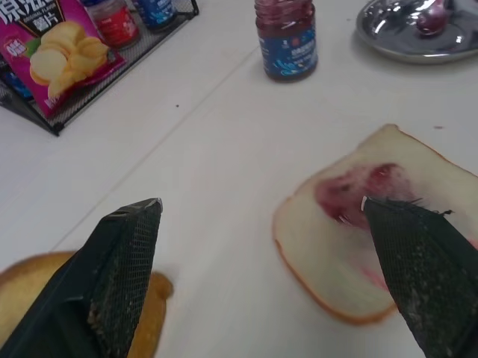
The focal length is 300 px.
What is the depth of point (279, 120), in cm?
27.8
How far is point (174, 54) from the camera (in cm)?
41.4
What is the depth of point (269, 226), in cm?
21.3
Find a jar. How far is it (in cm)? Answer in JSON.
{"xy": [284, 22], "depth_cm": 26.1}
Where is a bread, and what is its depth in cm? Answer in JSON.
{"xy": [329, 253], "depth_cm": 18.0}
